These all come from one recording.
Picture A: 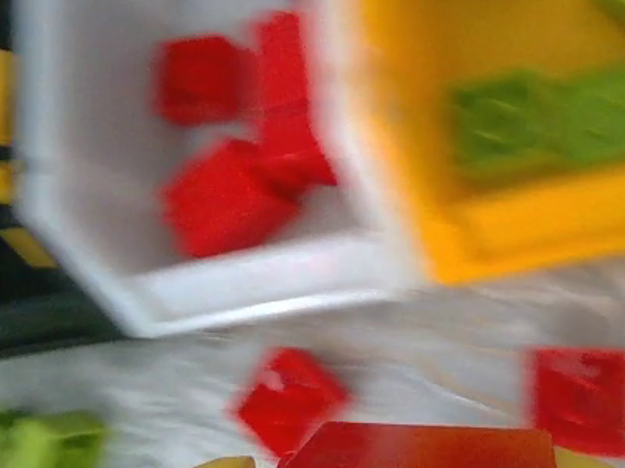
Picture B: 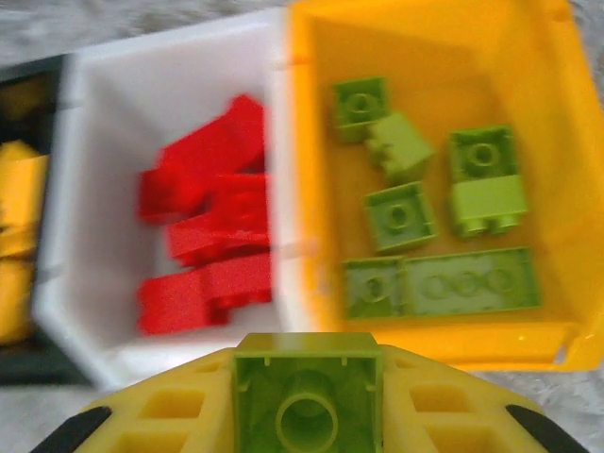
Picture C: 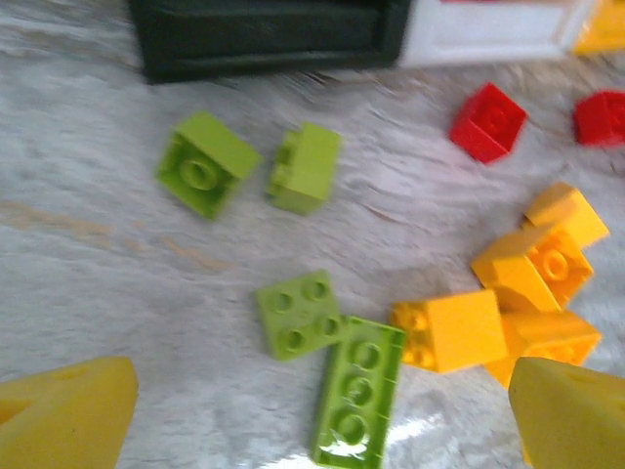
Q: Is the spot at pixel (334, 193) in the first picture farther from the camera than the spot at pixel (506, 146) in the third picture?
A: Yes.
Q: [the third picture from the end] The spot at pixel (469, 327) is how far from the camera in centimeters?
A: 21.6
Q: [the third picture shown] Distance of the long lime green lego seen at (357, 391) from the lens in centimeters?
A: 17.5
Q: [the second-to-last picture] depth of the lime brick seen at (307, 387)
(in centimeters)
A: 7.6
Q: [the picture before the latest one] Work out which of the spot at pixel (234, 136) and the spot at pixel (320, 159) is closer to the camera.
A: spot at pixel (320, 159)
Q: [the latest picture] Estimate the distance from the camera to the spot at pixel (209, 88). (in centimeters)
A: 18.6
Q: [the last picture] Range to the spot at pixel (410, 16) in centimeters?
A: 17.4
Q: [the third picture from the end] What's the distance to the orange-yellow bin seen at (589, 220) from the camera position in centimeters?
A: 16.7
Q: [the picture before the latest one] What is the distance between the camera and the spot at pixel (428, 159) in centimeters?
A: 20.0
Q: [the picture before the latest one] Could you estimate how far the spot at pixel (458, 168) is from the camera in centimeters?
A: 19.8
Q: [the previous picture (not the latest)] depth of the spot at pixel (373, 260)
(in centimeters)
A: 19.4
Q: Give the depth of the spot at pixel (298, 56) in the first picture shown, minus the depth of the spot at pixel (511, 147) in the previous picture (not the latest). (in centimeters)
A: 3.4
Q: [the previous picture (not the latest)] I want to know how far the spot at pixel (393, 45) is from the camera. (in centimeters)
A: 19.7
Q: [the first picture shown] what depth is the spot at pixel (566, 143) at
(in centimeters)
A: 19.5
